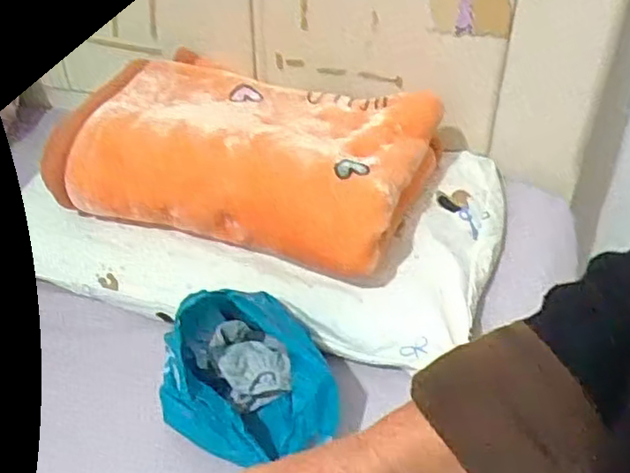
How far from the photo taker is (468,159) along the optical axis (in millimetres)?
966

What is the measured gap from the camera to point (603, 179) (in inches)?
41.01

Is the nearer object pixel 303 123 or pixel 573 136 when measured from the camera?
pixel 303 123

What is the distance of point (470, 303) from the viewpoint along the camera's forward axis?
2.683ft

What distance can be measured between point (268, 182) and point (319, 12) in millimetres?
368

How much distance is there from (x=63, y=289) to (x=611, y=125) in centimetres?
82.9

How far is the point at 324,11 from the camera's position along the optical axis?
0.963 metres

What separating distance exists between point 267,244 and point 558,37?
460 mm

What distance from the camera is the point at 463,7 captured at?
0.836 m

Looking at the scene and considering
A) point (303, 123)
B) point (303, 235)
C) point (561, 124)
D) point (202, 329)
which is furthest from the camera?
point (561, 124)

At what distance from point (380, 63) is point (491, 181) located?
10.68 inches

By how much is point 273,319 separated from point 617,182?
0.647m

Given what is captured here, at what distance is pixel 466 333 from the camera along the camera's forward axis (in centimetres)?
79.4

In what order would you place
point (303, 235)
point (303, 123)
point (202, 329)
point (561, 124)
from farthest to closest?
1. point (561, 124)
2. point (303, 123)
3. point (303, 235)
4. point (202, 329)

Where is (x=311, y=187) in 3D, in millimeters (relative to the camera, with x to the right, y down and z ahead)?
(-3, -55, 733)

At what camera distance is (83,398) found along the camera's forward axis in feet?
2.872

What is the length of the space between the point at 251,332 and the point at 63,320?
273mm

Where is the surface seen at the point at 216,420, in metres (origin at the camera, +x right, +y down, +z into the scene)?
(-0.105, 0.197, 0.704)

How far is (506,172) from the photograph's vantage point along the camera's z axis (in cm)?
97.9

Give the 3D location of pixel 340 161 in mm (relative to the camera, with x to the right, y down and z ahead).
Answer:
(29, -87, 765)

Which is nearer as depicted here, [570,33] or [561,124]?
[570,33]

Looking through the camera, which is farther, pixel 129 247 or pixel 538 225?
pixel 538 225

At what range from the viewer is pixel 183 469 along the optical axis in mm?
855
